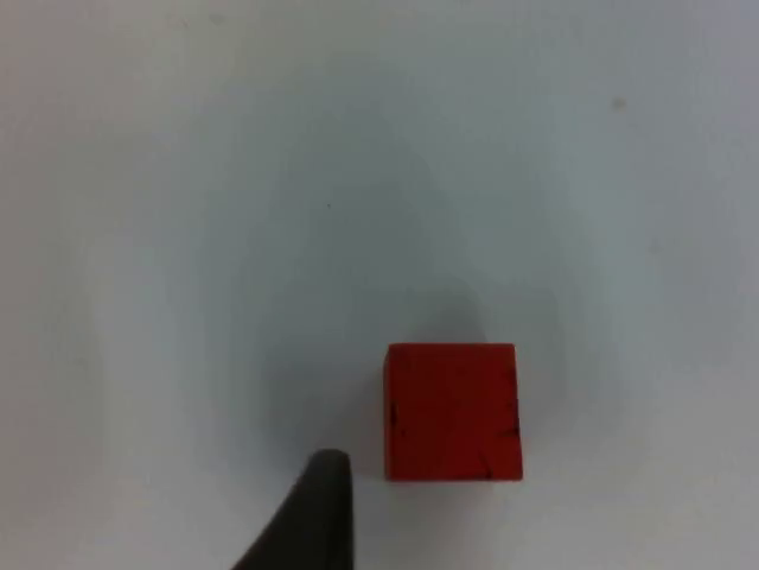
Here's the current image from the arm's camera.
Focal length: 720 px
Let's figure out how wide the red block is.
0.048 m.
Quick one: depth of the red block?
0.264 m.
